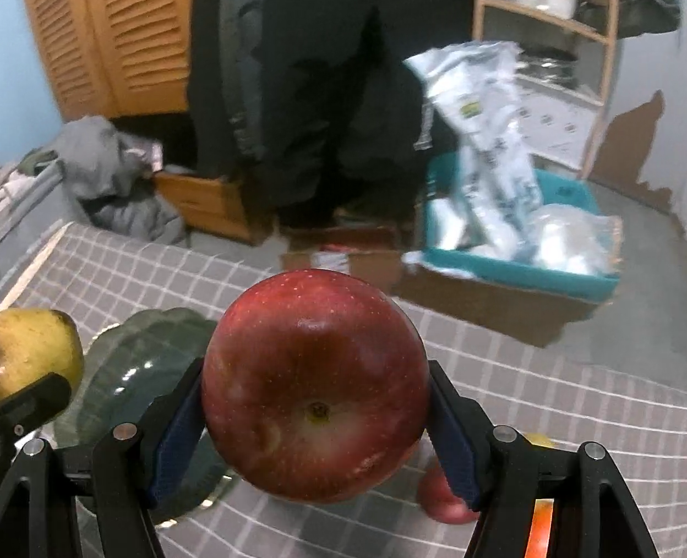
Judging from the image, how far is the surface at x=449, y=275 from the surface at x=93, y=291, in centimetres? 54.6
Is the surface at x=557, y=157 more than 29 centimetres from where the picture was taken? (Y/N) Y
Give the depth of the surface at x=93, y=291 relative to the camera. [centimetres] 41.5
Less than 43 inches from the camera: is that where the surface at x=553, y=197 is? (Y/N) Y
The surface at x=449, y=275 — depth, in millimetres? 501
